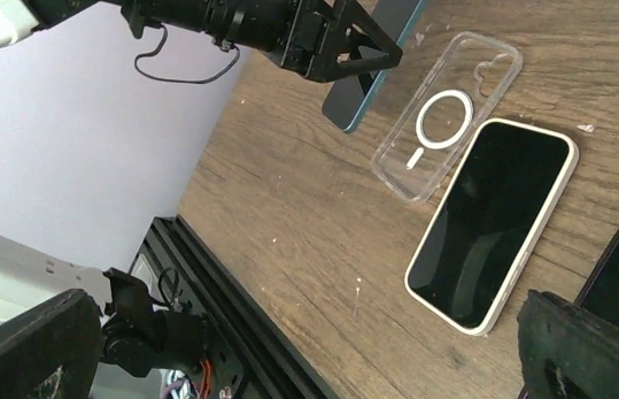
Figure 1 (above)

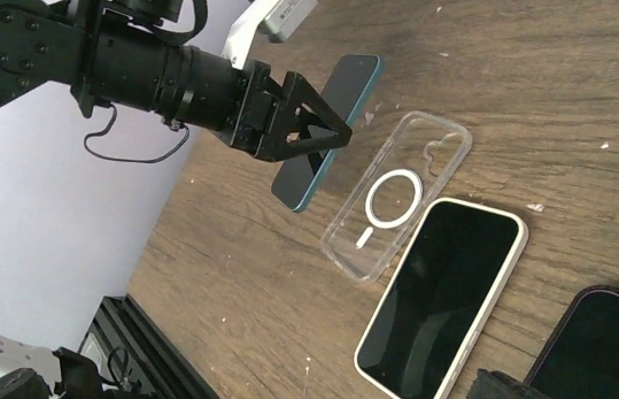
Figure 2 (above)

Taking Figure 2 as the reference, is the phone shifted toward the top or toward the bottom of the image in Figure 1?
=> toward the top
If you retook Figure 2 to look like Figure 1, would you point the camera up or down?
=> down
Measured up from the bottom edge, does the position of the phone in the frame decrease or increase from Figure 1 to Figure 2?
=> decrease
